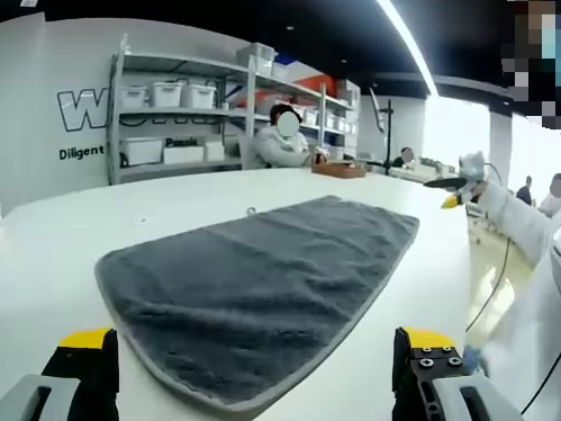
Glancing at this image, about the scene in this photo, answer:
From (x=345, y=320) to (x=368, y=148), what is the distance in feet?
21.092

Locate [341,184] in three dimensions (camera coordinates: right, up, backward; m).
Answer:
(0.307, 0.135, -1.176)

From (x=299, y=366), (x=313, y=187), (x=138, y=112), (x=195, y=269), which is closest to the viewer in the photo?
(x=299, y=366)

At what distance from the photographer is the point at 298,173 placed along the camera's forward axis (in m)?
1.383

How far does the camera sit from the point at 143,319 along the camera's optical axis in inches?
7.43

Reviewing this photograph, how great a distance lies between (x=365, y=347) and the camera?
19.2cm

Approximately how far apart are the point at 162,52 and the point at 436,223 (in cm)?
313.0

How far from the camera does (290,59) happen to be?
382.0cm

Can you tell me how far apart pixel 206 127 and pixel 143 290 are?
3.062 meters

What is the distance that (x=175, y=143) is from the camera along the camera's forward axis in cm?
266.7

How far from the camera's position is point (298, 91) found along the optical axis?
134.98 inches

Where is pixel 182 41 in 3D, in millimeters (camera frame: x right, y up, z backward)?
(-1166, 2217, -2312)

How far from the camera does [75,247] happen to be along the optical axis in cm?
31.1

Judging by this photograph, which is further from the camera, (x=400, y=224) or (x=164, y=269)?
(x=400, y=224)

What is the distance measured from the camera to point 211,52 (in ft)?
8.739

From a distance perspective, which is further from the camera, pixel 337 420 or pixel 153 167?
pixel 153 167

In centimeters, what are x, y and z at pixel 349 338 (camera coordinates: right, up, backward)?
(7.1, -12.3, -20.4)

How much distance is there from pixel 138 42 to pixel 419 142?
6.151 metres

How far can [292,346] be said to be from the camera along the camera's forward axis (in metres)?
0.188

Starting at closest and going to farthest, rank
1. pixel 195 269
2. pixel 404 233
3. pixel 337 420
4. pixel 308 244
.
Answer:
pixel 337 420 < pixel 195 269 < pixel 308 244 < pixel 404 233

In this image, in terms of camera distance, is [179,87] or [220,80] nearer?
[179,87]

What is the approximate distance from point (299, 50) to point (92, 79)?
326.6cm

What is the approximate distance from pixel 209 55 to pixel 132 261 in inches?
130.00
